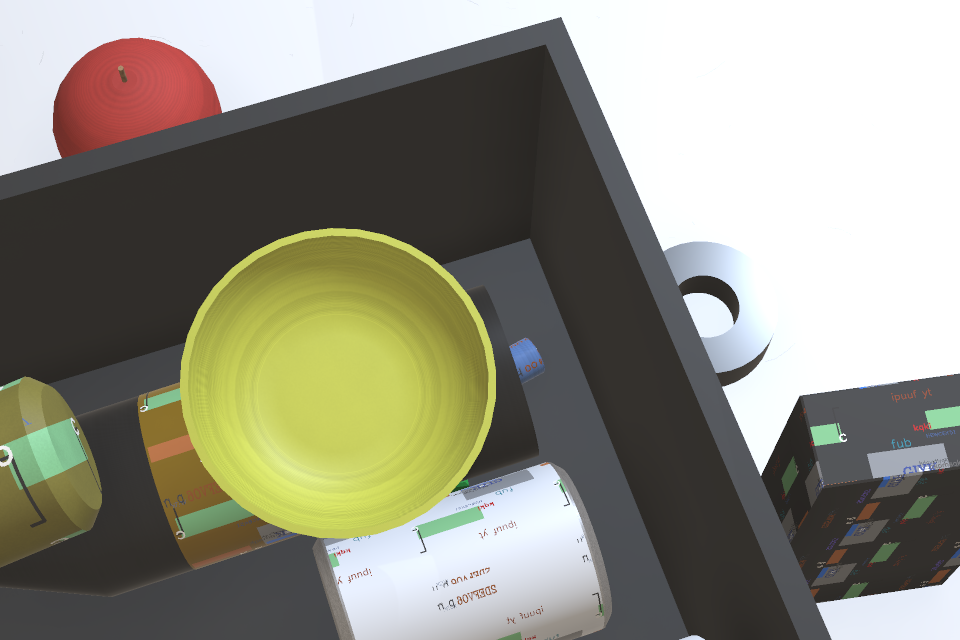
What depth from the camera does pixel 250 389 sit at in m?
0.670

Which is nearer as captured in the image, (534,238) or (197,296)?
(197,296)

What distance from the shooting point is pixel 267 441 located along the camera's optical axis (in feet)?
2.187

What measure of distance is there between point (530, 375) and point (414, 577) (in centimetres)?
13.9

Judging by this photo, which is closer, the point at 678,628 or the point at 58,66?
the point at 678,628

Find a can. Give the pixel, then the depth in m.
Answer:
(475, 567), 0.684 m

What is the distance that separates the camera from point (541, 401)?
79.3 cm

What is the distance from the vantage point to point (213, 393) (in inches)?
25.90

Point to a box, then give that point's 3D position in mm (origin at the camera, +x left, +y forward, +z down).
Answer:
[871,487], at (-140, 609, 60)

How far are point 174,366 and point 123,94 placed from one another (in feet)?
0.418

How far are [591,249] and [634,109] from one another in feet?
0.581

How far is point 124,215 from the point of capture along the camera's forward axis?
0.685 meters

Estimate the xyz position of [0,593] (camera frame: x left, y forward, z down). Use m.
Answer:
(0.211, 0.752, 0.120)

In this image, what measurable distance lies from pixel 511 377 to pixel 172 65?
23.6 centimetres

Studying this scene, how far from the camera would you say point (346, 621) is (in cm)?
67.5

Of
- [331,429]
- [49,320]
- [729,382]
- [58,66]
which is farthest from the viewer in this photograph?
[58,66]

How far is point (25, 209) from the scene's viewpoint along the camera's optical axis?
0.656 meters

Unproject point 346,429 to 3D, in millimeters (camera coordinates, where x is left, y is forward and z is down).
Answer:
(52, 672, 43)

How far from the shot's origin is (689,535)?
0.690 meters
